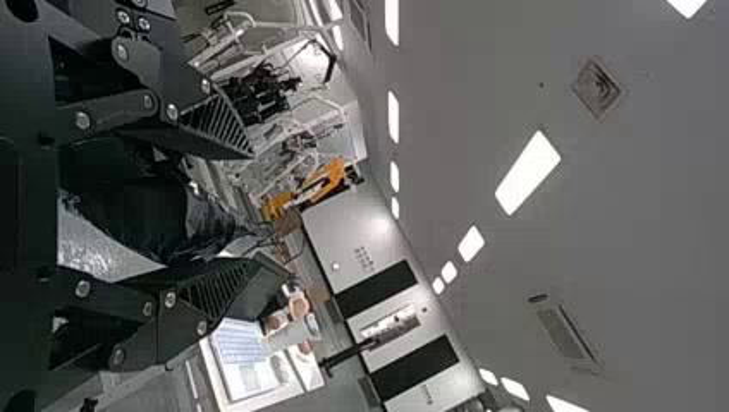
Which is further into the scene, point x=310, y=237 or point x=298, y=304? -> Point x=310, y=237
How long would a straight line from point x=310, y=237 to point x=618, y=158 be? -> 675 centimetres
Quick check: how far is point x=621, y=189 from point x=298, y=304? -> 201 centimetres
depth check: point x=595, y=332 beyond point x=618, y=158? -> Yes
How far do you reckon point x=595, y=332 is from point x=674, y=198? -> 182 centimetres
Which is farther from the spot the photo was taken from, point x=674, y=198 or point x=621, y=189? -> Point x=621, y=189
How far away from the viewer does point x=581, y=172 sit? -> 249 centimetres
